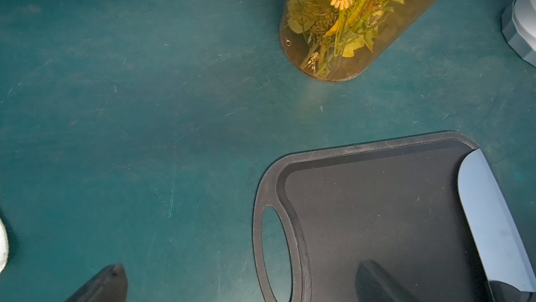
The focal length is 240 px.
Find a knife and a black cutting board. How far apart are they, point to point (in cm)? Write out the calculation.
Knife: at (513, 284), depth ≈ 26.1 cm
Black cutting board: at (364, 202), depth ≈ 28.3 cm
Difference in the image plane ≈ 17.3 cm
Depth difference = 28.3 − 26.1 = 2.2 cm
Distance = √(difference in the image plane² + depth difference²) = √(17.3² + 2.2²) = 17.4 cm
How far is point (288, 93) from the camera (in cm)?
31.8
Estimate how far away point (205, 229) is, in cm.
26.7
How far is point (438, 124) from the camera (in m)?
0.316
